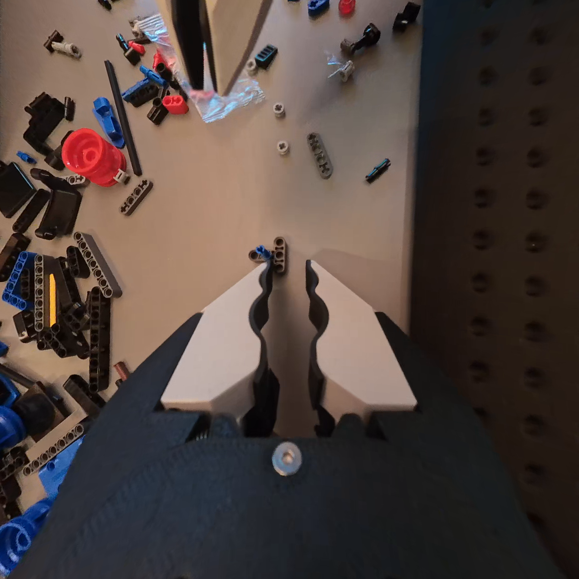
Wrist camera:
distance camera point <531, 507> 4.3 inches
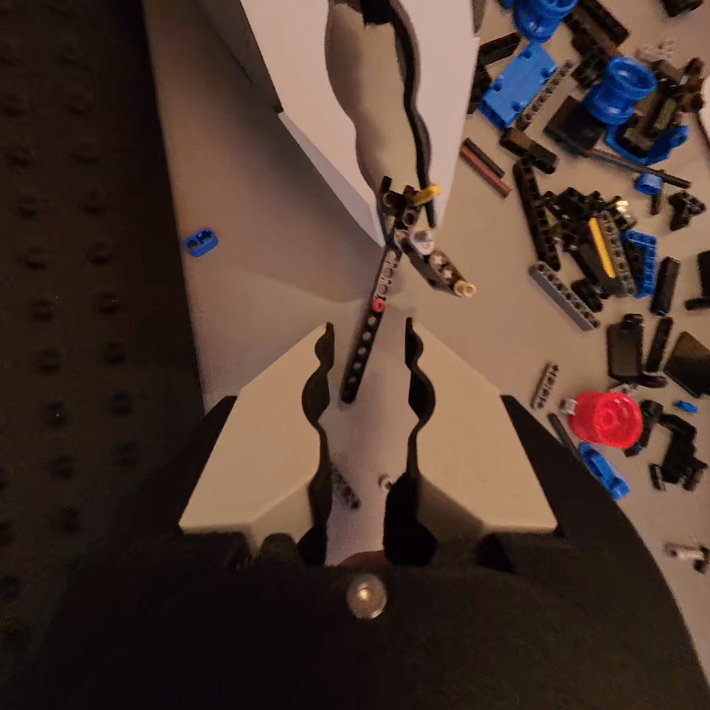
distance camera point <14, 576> 5.4 inches
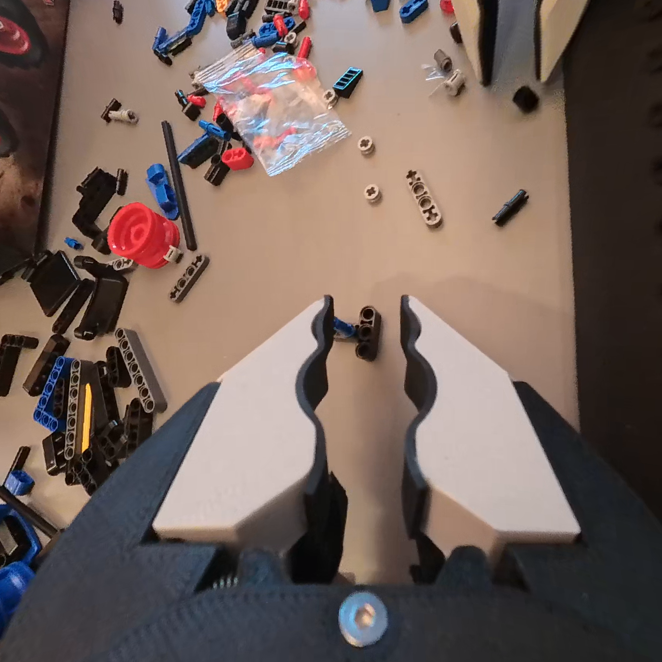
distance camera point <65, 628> 2.1 inches
